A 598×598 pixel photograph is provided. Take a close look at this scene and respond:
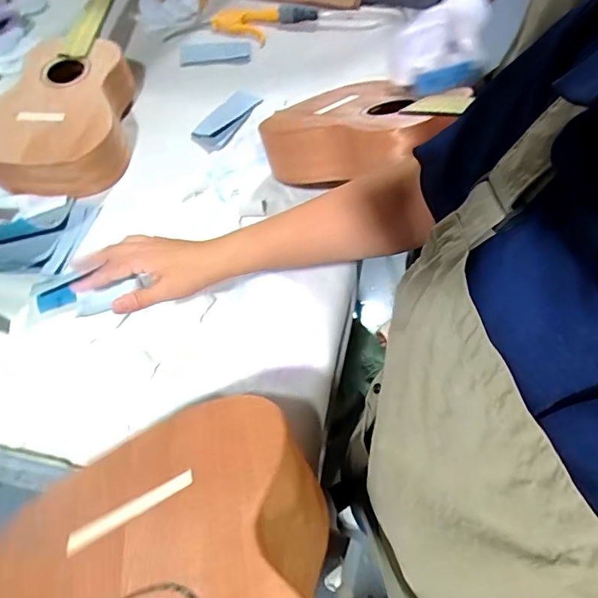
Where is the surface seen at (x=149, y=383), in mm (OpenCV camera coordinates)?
(-171, 98, 547)

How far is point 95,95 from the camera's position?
2.308 feet

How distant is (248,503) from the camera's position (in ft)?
0.88

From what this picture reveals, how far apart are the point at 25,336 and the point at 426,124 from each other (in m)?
0.53

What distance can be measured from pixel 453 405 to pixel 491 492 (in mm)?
39

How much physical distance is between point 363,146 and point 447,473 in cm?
39.4

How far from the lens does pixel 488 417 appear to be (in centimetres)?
20.2

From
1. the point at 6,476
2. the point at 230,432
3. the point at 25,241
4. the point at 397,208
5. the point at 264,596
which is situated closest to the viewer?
the point at 264,596

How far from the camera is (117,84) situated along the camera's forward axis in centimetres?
71.2

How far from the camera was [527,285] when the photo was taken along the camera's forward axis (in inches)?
7.99

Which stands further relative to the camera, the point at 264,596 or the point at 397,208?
the point at 397,208

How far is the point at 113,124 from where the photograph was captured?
0.69 meters

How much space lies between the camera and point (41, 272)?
615mm

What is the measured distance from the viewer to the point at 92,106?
0.69 m

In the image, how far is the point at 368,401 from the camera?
48.8cm

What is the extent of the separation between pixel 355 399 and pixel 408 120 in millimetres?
790

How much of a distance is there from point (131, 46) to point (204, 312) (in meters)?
0.55

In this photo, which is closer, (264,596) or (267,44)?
(264,596)

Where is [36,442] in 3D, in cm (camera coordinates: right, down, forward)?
(-28.2, 15.5, 51.5)

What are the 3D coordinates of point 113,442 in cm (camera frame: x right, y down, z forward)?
(-19.9, 15.5, 51.4)

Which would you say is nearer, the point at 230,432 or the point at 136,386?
the point at 230,432

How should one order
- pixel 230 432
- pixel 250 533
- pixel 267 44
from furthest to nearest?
pixel 267 44
pixel 230 432
pixel 250 533

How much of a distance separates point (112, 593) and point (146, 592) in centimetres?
2.3
